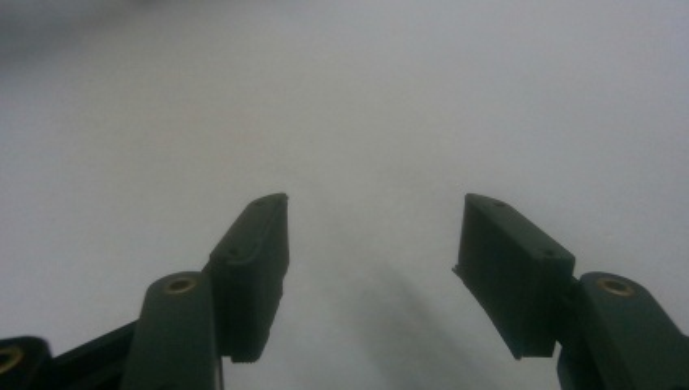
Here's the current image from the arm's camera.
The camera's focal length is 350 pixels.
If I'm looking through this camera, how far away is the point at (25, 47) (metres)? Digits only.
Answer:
0.273
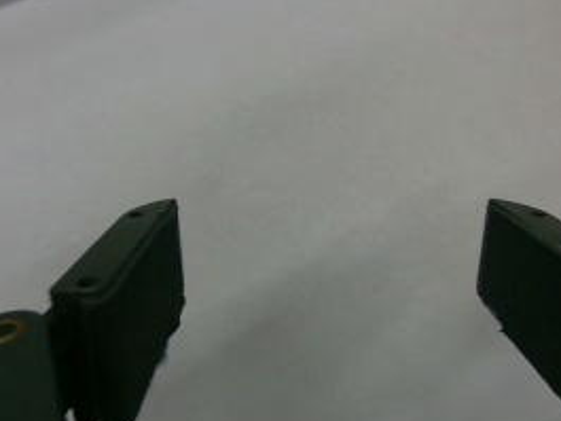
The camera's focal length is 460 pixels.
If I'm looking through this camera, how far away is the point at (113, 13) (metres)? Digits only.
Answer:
0.179
